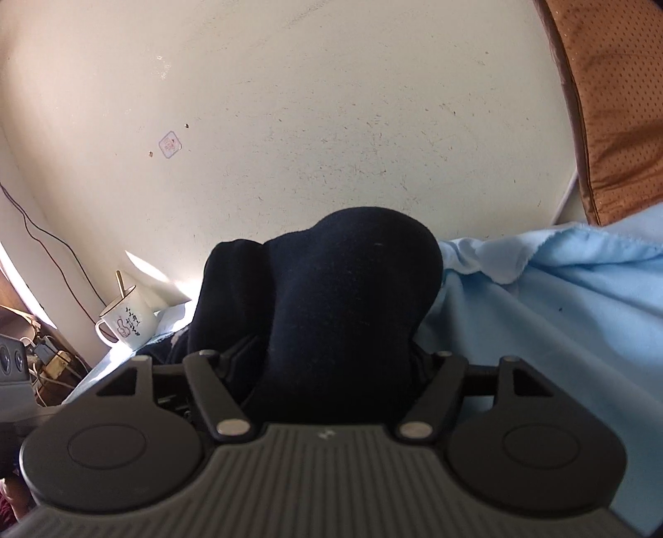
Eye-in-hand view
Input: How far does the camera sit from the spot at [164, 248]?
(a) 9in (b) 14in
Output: (b) 14in
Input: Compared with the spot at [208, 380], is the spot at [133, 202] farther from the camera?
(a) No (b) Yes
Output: (b) Yes
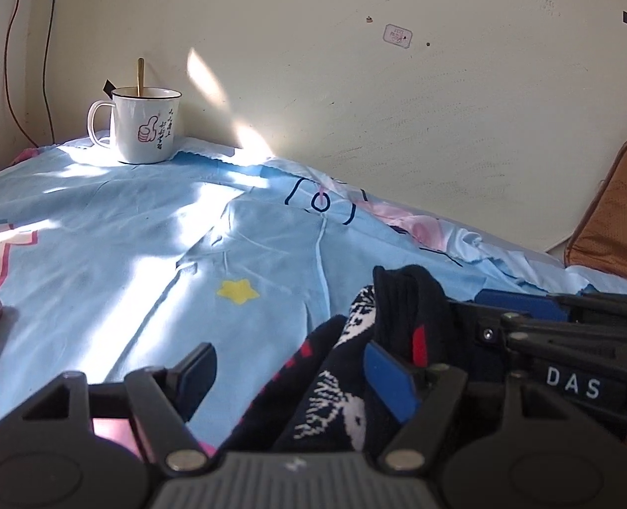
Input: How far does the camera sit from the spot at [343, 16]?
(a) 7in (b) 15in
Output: (b) 15in
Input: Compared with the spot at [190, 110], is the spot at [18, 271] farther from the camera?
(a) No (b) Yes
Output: (a) No
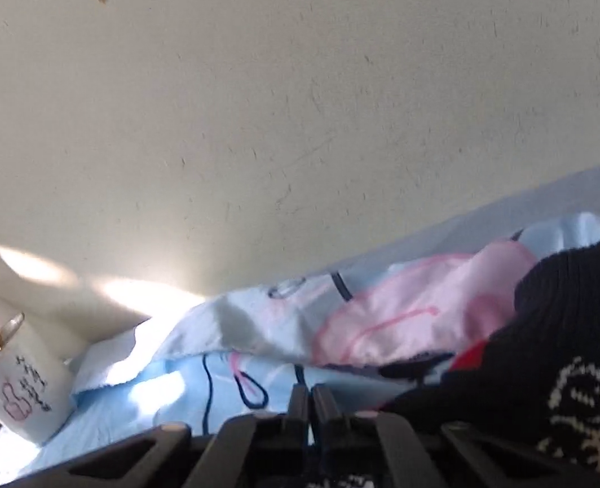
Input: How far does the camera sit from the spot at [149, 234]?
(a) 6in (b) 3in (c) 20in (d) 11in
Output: (d) 11in
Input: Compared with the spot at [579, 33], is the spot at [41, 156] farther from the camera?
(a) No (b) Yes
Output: (b) Yes
